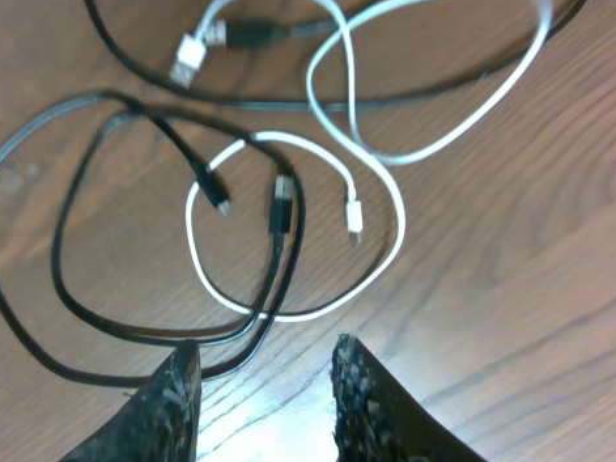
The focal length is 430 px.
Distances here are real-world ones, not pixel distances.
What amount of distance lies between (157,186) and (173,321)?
0.273 ft

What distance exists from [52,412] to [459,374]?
254mm

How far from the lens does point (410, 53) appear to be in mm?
262

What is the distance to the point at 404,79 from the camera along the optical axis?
26.2 cm

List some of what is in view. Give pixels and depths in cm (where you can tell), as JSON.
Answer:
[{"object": "thin white cord", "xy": [297, 317]}, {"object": "brown wooden table", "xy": [553, 338], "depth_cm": 27.8}]

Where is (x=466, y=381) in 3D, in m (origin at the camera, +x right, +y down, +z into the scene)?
(0.096, 0.093, 0.273)

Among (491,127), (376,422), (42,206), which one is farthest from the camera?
(491,127)

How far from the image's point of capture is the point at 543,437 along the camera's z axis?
0.280 m

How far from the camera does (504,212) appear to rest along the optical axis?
0.272 meters

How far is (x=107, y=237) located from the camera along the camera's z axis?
0.247 meters

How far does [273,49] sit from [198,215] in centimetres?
11.0

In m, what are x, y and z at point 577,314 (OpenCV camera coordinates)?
(0.164, 0.051, 0.279)

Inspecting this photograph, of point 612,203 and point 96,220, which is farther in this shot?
point 612,203

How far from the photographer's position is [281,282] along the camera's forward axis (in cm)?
25.9

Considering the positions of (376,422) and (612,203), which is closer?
(376,422)

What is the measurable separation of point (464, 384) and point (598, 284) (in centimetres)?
10.2

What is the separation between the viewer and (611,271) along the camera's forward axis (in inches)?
11.03

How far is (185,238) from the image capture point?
25.2 centimetres
